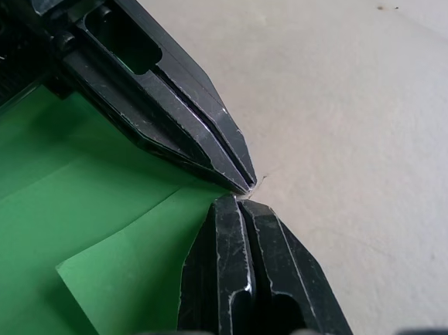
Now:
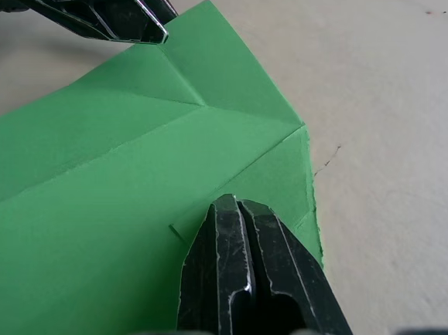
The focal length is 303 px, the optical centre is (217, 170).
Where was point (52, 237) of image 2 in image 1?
out of view
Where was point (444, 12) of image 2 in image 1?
[396, 8]
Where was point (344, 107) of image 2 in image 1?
[276, 127]
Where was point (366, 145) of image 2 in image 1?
[295, 173]
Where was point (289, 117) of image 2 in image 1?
hidden
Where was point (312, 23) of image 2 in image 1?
[253, 22]
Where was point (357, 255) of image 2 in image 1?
hidden
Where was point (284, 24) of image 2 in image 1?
[221, 24]
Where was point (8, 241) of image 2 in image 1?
out of view
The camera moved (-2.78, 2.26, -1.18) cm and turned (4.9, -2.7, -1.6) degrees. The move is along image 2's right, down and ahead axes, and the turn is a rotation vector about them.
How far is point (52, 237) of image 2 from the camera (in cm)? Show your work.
In image 1: out of view, so can't triangulate
Depth by eye ~ 9.7 cm
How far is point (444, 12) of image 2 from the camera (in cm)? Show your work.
In image 1: (396, 8)
Lens distortion: too large to triangulate
Depth by eye ~ 18.6 cm
